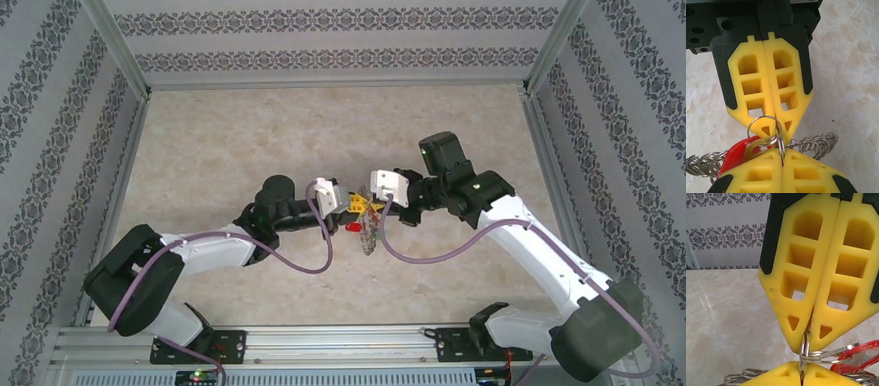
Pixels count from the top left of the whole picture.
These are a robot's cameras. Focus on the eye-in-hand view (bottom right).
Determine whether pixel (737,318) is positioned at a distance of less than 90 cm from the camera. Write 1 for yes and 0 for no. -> 1
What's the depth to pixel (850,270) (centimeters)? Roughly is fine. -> The camera is 9 cm from pixel (850,270).
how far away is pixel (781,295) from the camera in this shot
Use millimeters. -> Roughly 88 mm from the viewpoint.
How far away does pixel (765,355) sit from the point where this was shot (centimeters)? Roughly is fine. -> Its depth is about 36 cm.
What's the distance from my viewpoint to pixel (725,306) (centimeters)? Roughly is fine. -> 51 cm, roughly.
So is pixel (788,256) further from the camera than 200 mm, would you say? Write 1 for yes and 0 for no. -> 0
